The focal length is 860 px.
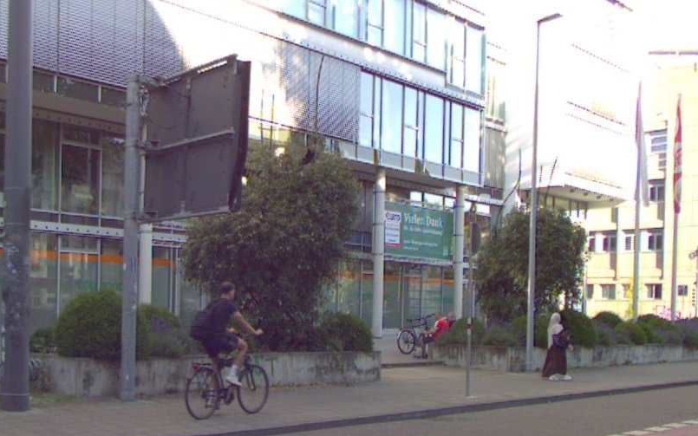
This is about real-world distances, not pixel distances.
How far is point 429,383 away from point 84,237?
11824 mm

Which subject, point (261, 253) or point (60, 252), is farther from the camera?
point (60, 252)

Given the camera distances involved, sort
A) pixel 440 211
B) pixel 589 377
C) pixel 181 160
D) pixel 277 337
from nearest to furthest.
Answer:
pixel 181 160, pixel 277 337, pixel 589 377, pixel 440 211

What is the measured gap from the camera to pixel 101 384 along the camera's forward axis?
12865 mm

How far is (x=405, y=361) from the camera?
22.4m

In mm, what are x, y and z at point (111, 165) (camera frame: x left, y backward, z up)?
(6946, -24840, 1548)

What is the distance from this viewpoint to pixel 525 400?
16.8 meters

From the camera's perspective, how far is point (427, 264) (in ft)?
124

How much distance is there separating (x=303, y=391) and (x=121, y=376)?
3539 mm

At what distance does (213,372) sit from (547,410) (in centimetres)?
604

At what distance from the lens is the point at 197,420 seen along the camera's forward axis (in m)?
11.2

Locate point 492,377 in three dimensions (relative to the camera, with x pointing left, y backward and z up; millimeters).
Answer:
(-3149, -19959, -3455)

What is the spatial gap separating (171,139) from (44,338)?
3907mm

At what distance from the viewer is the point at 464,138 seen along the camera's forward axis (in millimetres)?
36309

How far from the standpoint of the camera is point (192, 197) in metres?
12.8

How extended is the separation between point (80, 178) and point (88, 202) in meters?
4.80

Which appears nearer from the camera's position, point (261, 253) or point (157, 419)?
point (157, 419)

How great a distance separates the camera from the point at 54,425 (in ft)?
33.1

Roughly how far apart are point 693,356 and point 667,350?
1646 millimetres

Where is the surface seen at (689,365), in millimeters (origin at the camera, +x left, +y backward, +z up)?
(-9754, -27105, -4226)

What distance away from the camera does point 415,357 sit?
75.4 ft

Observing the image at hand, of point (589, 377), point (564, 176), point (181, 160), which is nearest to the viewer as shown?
point (181, 160)

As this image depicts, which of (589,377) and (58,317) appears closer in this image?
(58,317)
